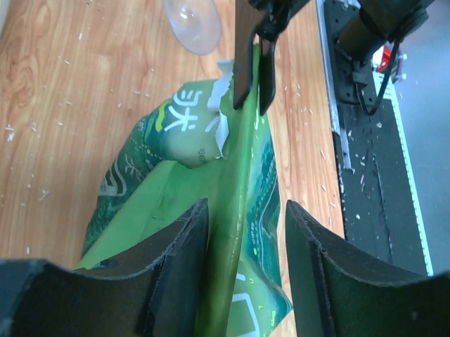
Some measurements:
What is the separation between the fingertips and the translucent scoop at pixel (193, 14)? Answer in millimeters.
347 mm
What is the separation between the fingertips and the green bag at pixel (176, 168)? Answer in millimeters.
62 mm
